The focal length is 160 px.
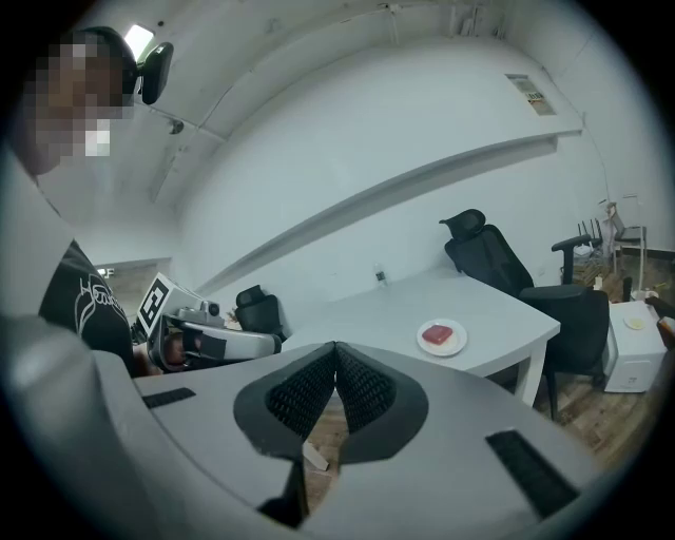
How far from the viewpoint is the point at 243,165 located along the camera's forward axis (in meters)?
1.392

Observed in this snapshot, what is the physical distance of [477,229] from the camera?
77.5cm

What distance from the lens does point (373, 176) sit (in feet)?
3.384

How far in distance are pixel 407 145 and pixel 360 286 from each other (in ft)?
3.786

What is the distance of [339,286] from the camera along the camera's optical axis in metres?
1.383

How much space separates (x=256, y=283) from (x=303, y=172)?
125.3 cm

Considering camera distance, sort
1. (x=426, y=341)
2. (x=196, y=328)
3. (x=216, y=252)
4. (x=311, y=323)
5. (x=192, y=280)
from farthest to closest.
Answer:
(x=192, y=280), (x=216, y=252), (x=311, y=323), (x=426, y=341), (x=196, y=328)

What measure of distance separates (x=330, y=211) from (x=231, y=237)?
3.801ft

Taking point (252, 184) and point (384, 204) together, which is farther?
point (252, 184)

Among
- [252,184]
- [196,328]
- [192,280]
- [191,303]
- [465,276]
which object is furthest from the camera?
[192,280]

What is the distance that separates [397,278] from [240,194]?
1727mm

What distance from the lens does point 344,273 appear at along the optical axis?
1.351 meters

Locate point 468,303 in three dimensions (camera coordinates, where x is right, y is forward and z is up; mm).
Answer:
(450, 449, -126)

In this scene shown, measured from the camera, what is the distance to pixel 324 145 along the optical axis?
1.105m

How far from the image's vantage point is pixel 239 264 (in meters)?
1.686

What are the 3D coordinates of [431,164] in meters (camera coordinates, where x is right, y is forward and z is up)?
(0.661, 0.910, 0.721)

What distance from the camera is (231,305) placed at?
1.904m

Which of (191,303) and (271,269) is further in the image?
(271,269)

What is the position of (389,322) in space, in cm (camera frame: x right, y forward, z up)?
(20.4, 59.0, -21.9)

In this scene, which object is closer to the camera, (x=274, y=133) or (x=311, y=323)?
(x=311, y=323)

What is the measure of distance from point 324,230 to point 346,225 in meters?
0.201

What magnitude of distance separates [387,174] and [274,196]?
3.159ft

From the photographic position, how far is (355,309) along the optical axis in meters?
0.924
